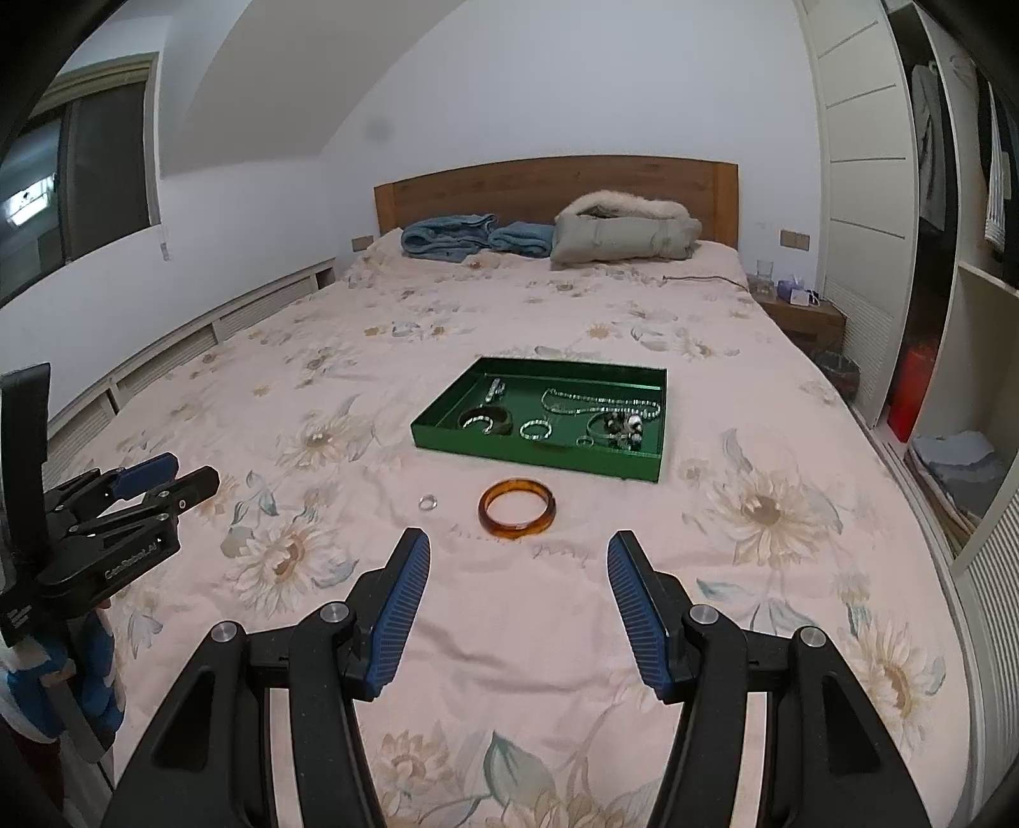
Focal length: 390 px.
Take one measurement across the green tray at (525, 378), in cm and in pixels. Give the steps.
Actual size ≈ 31.3 cm
Opposite edges: (434, 400), (664, 426)
Size in pixels = √((664 - 434)² + (426 - 400)²) = 231 px
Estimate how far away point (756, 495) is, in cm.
35.2
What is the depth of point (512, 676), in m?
0.242
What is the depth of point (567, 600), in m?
0.293
